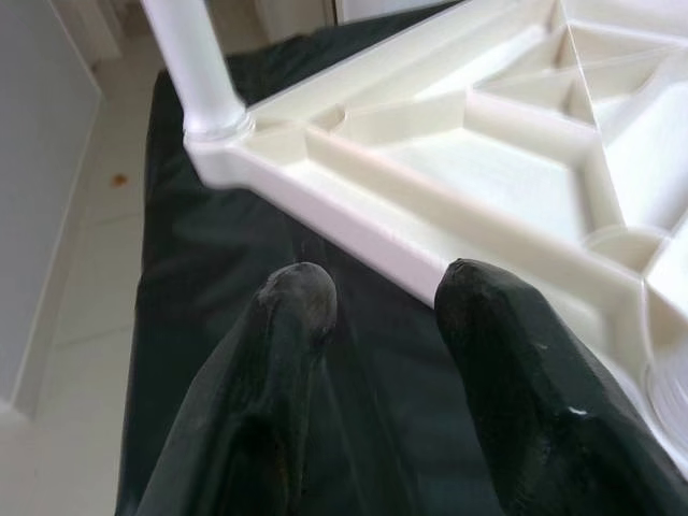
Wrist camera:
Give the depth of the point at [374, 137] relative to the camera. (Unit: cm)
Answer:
The distance from the camera to the point at [374, 137] is 29.6 cm.
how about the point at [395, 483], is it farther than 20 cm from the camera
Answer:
no
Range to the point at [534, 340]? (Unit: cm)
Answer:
The point at [534, 340] has a depth from the camera of 6.5 cm.
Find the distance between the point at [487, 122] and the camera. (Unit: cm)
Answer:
The point at [487, 122] lies at roughly 29.5 cm from the camera.
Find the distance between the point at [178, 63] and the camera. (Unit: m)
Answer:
Looking through the camera, the point at [178, 63] is about 0.240 m away.
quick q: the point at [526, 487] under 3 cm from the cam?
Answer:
no
